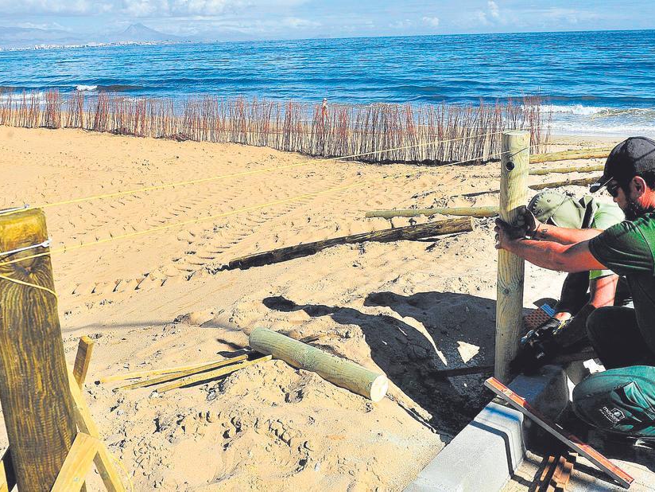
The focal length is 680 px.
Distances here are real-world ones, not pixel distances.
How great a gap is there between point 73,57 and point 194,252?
7795 cm

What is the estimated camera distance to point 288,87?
33.3 m

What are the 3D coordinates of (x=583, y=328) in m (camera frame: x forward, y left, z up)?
(3.53, -1.32, -0.42)

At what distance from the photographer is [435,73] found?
119 feet

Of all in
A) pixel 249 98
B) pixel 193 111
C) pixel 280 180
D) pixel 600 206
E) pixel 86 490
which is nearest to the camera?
pixel 86 490

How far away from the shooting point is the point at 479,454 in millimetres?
2891

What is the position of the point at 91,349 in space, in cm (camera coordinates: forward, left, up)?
(245, 85, -37)

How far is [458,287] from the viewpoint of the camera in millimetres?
5142

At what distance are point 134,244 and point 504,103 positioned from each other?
16.5 metres

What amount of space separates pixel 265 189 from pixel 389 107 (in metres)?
3.91

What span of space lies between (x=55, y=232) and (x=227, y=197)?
252 cm

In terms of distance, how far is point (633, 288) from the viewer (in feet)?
9.46

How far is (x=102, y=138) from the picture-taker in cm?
1552

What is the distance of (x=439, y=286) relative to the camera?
204 inches

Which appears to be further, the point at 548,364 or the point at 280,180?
the point at 280,180

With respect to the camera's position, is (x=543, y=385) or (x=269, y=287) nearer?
(x=543, y=385)

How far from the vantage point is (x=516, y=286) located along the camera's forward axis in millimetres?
3464

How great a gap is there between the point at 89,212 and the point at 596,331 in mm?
8122

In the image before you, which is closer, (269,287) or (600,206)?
(600,206)

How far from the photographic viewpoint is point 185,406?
3.53 m

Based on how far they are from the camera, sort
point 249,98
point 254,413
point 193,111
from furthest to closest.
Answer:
1. point 249,98
2. point 193,111
3. point 254,413

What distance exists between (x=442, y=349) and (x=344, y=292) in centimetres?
128

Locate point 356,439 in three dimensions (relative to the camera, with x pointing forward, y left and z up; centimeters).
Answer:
(318, -14, -90)
